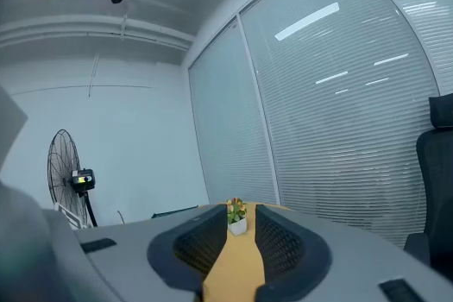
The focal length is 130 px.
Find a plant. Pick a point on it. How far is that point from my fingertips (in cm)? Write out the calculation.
Where the fingertips would meet: pixel (234, 201), depth ≈ 10.7 cm
Plant: pixel (237, 210), depth ≈ 45.8 cm
Forward = object depth - fingertip depth = 45.8 - 10.7 = 35.1 cm
Right of the fingertips ≈ -1.2 cm
Down from the fingertips ≈ 21.7 cm
Distance = √(forward² + right² + down²) = √(35.1² + (-1.2)² + 21.7²) = 41.3 cm
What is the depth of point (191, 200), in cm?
164.3
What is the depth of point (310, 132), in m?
0.746
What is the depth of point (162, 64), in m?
1.772
